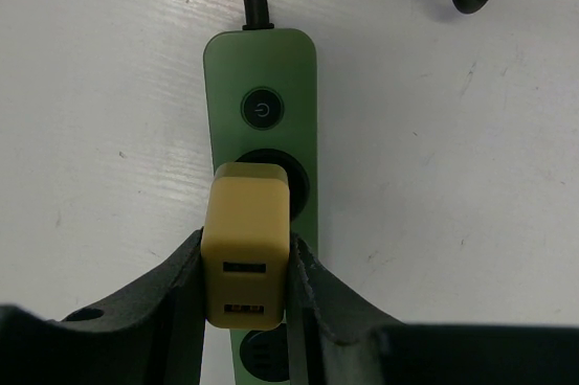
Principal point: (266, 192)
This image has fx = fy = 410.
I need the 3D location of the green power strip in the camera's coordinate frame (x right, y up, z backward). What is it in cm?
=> (-0.3, 4.8, -16.3)
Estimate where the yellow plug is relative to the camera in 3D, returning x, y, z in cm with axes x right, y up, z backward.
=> (-0.6, -1.3, -12.3)
